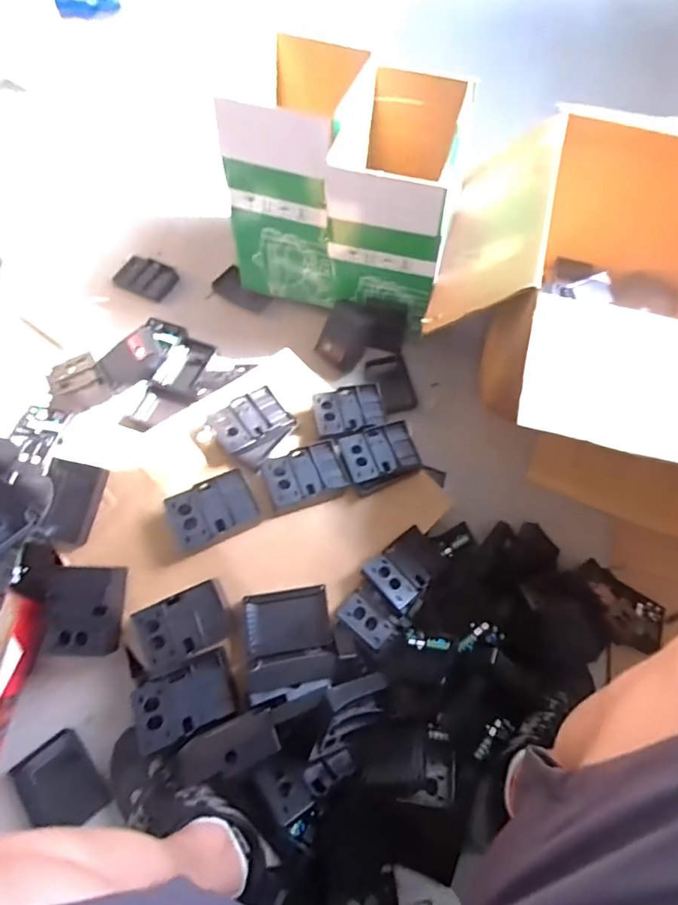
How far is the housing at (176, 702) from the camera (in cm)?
69.3
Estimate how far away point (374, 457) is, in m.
0.84
